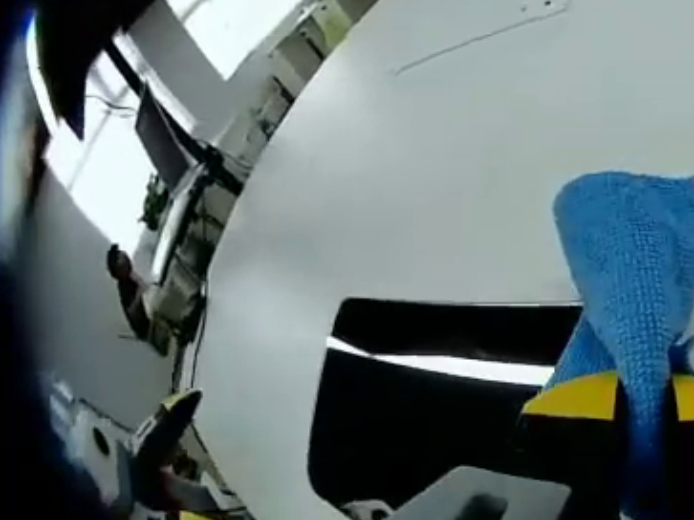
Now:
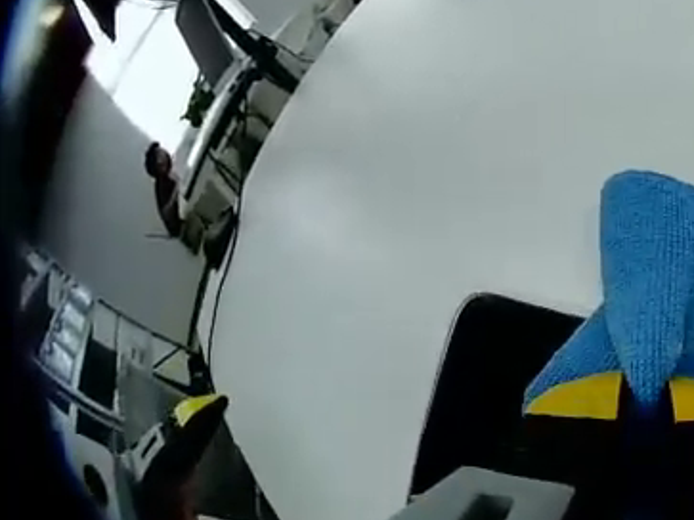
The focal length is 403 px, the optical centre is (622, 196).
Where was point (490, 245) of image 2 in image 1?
[349, 275]
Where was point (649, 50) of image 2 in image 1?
[434, 143]
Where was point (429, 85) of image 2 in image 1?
[325, 183]
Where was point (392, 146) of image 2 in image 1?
[304, 227]
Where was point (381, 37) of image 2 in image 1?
[298, 147]
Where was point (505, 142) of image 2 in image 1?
[360, 214]
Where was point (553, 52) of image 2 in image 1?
[389, 152]
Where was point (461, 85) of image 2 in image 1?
[341, 181]
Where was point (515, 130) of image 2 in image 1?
[365, 206]
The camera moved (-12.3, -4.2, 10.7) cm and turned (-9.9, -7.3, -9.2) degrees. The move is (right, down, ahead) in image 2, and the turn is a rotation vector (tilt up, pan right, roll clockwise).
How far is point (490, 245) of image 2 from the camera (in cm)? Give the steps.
Match in image 1: (349, 275)
Lens distortion: too large to triangulate
Estimated depth ~ 18.9 cm
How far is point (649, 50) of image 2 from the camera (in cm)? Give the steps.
Match in image 1: (434, 143)
Lens distortion: too large to triangulate
Estimated depth ~ 21.7 cm
